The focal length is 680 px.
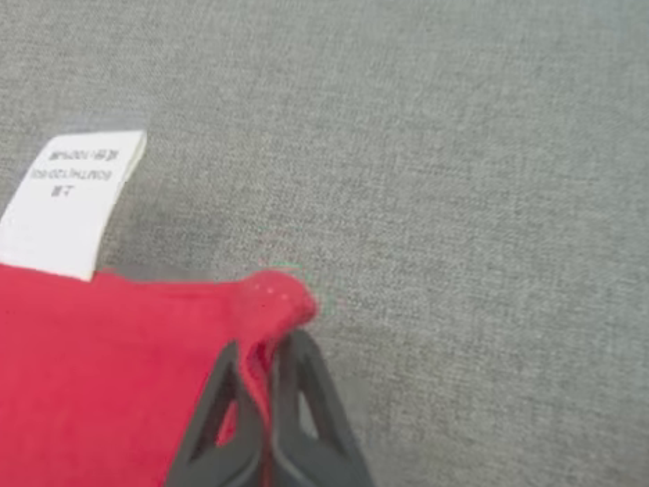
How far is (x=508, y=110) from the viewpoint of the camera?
183 millimetres

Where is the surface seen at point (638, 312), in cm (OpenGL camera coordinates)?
(6.6, -1.5, -15.1)

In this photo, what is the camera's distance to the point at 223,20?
0.21m

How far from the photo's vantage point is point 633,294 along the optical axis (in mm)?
153

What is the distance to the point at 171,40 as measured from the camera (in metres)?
0.21

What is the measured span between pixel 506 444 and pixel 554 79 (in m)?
0.10

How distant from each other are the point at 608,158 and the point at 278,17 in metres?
0.10

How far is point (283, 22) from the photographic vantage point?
21.1 cm

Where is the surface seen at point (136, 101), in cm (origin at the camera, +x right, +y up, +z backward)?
(-5.6, 4.2, -20.2)

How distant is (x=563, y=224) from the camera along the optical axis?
0.535 ft

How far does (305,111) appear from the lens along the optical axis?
0.635ft

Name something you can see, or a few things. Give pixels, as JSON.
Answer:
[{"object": "white label", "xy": [67, 201]}]

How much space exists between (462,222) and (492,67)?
0.161 feet

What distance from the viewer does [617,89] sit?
7.09 inches
